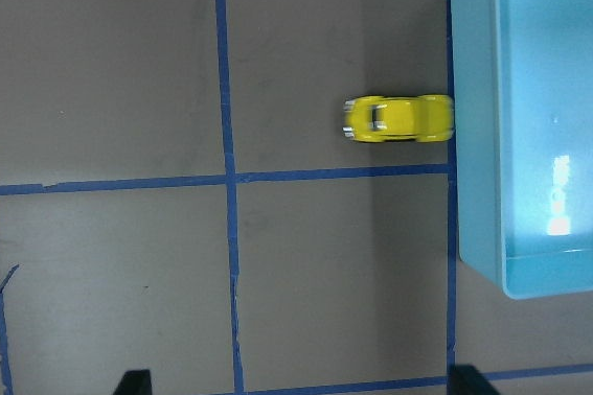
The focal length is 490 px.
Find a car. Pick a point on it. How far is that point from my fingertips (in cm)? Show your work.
Where the fingertips would meet: at (296, 377), depth ≈ 16.0 cm
Car: at (422, 118), depth ≈ 49.4 cm
Ahead = object depth - fingertip depth = 49.4 - 16.0 = 33.4 cm
Right of the fingertips ≈ 15.2 cm
Down from the fingertips ≈ -14.3 cm
Distance = √(ahead² + right² + down²) = √(33.4² + 15.2² + (-14.3)²) = 39.4 cm
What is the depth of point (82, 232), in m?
0.506
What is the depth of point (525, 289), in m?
0.452
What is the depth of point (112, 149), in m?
0.499
